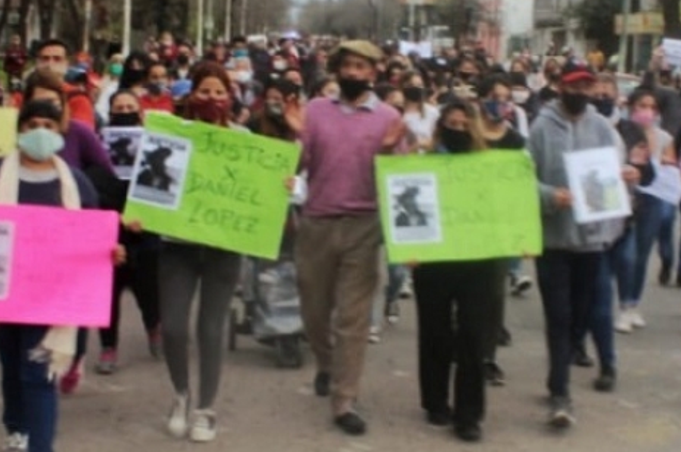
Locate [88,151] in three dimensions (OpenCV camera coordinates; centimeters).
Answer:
(-137, -40, 792)

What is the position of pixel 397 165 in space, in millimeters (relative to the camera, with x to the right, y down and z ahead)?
(285, -310, 7496)

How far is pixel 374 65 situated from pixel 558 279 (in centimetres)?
157

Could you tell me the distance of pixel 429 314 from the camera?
767 centimetres

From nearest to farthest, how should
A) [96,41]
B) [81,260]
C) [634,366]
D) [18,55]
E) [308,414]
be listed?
[81,260]
[308,414]
[634,366]
[18,55]
[96,41]

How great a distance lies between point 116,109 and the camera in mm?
9737

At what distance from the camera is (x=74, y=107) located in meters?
8.64

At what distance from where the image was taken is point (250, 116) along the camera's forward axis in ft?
33.0

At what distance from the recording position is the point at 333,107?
7.67m

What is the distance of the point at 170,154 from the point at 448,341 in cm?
174

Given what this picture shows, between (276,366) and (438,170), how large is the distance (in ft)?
7.45

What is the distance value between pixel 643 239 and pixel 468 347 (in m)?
4.05

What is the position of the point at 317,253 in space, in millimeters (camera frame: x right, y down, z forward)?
(-120, 140, 7687)

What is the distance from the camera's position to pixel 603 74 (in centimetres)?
1249

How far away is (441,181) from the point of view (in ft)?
24.7

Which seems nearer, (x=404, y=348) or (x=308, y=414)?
(x=308, y=414)

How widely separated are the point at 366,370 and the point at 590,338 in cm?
195

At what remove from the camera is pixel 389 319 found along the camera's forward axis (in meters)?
11.0

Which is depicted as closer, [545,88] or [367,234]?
[367,234]

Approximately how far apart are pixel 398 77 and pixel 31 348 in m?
8.84

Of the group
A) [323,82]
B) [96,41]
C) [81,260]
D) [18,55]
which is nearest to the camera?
[81,260]

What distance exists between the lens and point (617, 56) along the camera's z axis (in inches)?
2838
